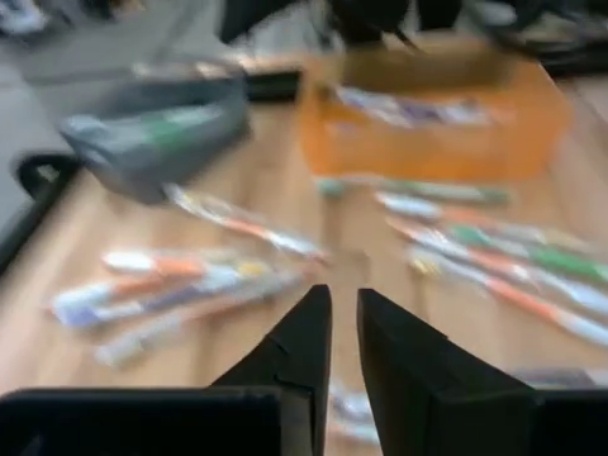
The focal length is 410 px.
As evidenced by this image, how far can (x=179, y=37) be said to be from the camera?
327.9cm

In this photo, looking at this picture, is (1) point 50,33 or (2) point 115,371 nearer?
(2) point 115,371

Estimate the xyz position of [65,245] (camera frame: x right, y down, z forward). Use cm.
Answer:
(-25.1, 1.8, 43.1)

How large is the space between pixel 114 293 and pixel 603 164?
0.48 metres

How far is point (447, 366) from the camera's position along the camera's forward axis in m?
0.07

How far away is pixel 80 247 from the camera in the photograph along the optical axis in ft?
1.40

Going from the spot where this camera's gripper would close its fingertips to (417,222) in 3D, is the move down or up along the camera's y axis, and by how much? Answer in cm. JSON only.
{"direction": "up", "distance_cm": 2.5}

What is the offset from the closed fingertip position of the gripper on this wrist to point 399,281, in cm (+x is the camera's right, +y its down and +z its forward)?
(6.9, 2.5, 23.0)

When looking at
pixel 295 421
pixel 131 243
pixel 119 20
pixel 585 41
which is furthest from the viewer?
pixel 119 20

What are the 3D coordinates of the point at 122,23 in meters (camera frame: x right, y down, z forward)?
(-1.656, -1.865, 3.734)

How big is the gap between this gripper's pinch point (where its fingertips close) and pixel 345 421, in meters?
0.19

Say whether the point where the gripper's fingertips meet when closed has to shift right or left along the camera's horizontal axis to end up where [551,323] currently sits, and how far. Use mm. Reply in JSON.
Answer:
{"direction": "right", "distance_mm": 169}

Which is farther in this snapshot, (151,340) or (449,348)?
(151,340)

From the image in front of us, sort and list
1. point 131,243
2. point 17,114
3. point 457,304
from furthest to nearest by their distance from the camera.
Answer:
1. point 17,114
2. point 131,243
3. point 457,304

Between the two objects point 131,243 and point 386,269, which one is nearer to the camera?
point 386,269

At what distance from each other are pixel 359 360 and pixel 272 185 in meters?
0.22

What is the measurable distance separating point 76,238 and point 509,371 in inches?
16.68

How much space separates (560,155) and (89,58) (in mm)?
3660

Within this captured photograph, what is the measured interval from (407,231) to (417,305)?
0.08 meters

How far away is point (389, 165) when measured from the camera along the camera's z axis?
416mm

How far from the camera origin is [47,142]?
2412 mm

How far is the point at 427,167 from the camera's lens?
0.41 m

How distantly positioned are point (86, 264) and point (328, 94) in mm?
334

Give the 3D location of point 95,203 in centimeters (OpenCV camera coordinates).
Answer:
(-24.2, -2.9, 47.5)

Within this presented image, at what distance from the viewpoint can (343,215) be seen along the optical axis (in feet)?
1.32

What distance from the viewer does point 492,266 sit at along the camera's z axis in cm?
33.6

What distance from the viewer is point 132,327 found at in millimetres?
344
